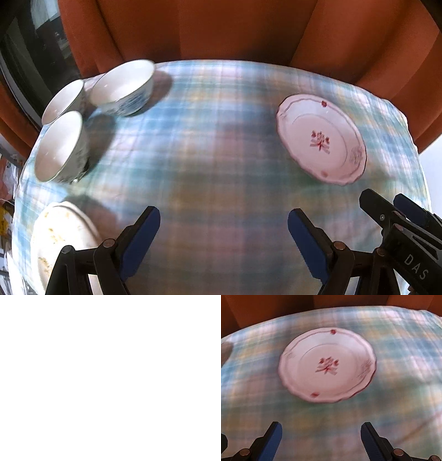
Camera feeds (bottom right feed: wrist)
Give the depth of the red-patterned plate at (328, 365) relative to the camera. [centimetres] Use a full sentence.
Relative to the camera, the red-patterned plate at (328, 365) sits at a depth of 26.1 cm.
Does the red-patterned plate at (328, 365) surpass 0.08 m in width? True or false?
true
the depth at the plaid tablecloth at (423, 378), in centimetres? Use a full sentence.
The z-distance from the camera to the plaid tablecloth at (423, 378) is 22.5 cm.
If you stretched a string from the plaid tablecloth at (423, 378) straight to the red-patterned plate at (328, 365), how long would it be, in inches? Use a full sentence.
The vector from the plaid tablecloth at (423, 378) to the red-patterned plate at (328, 365) has a length of 7.8 in.
